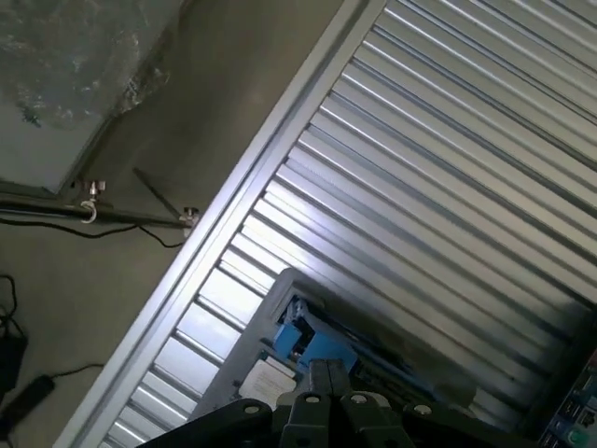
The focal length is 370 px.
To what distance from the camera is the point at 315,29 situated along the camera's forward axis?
124.5 cm

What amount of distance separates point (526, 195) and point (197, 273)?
32.7 cm

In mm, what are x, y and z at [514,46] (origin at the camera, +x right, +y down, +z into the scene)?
(215, -181, 361)

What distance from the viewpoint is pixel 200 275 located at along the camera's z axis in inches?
13.90

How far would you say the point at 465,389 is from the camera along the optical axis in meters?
0.342

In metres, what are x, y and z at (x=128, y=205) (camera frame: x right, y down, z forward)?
(-0.567, -0.075, 1.223)

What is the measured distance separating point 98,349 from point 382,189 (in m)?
1.196

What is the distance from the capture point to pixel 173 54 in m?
1.256

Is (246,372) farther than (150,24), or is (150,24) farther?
(150,24)

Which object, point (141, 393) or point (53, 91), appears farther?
point (53, 91)

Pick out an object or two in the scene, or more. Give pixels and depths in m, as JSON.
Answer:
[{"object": "ribbed aluminium table", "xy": [448, 159], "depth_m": 0.355}]

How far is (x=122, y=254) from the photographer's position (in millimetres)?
1213

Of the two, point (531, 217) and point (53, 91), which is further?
point (53, 91)

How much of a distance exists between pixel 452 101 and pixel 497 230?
133 millimetres

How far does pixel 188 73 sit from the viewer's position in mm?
1247

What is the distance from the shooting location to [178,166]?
1224mm

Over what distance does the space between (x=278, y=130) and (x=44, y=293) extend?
122.2cm

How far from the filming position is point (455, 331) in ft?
1.136
